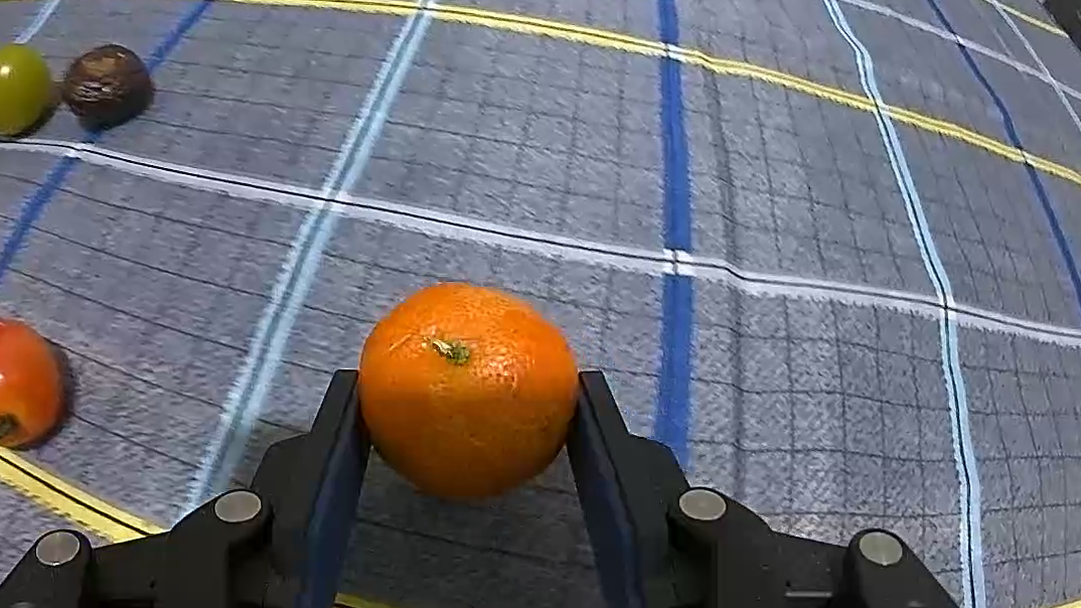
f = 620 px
The horizontal direction the green fruit at pixel 14,89 must move in the image to reach the orange at pixel 467,380 is right.
the green fruit at pixel 14,89 is the destination; in depth from the camera, the orange at pixel 467,380 goes farther
The answer for where the green fruit at pixel 14,89 is vertically in the image relative to the orange at pixel 467,380 is up.
